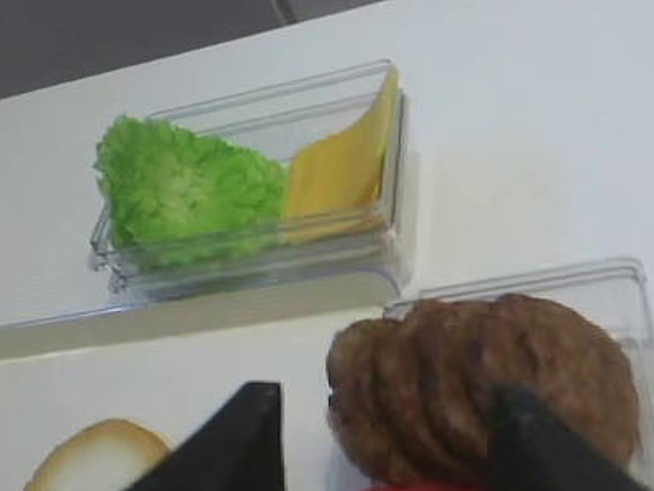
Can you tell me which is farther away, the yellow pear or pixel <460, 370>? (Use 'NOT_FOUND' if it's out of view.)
NOT_FOUND
